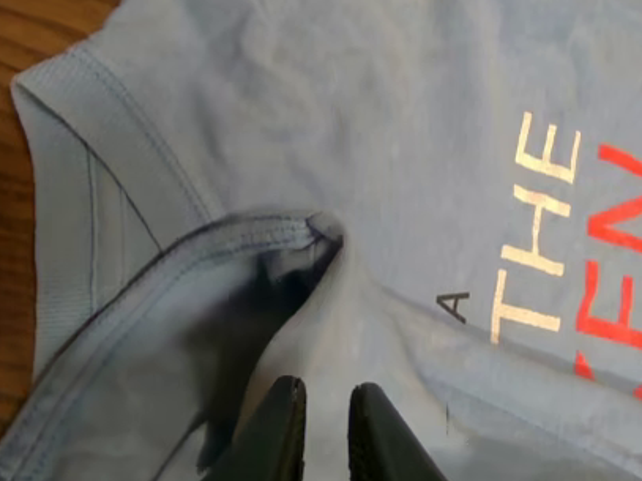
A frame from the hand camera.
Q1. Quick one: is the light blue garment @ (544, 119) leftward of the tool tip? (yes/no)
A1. no

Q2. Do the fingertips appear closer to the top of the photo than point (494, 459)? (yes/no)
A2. yes

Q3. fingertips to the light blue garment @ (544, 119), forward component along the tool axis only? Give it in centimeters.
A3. 14.1

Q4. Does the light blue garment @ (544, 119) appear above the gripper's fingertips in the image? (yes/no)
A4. yes

